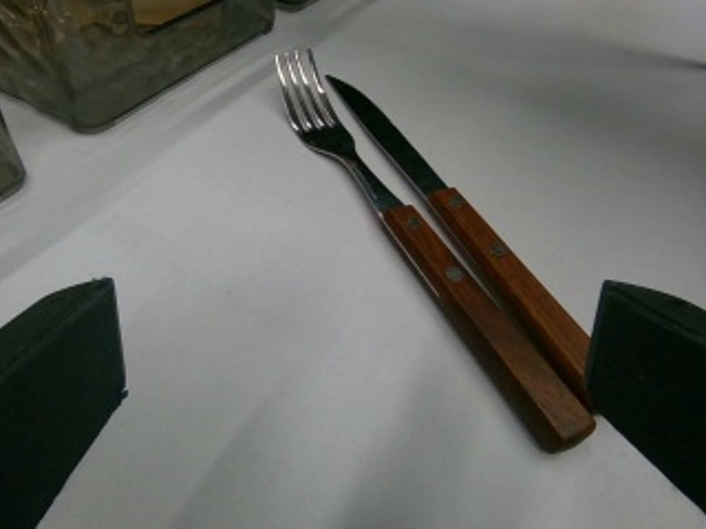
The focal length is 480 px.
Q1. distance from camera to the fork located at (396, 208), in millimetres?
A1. 189 millimetres

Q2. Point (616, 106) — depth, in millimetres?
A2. 290 millimetres

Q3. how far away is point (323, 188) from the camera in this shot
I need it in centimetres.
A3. 19.9 centimetres

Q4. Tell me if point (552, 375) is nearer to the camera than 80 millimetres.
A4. No

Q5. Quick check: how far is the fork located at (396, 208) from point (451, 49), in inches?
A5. 6.7 inches

